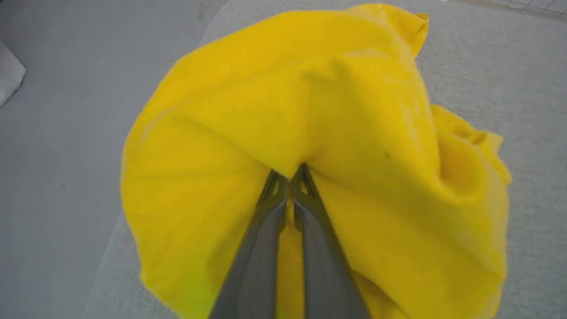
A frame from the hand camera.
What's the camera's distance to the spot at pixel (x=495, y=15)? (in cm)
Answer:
19.1 centimetres
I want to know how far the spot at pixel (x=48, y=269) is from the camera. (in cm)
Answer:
53.4 centimetres
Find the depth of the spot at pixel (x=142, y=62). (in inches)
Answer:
28.5 inches
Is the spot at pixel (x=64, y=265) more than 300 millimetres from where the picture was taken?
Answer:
yes
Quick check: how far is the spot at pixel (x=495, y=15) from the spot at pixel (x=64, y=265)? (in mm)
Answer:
938 millimetres
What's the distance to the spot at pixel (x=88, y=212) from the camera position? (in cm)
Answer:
57.9 centimetres
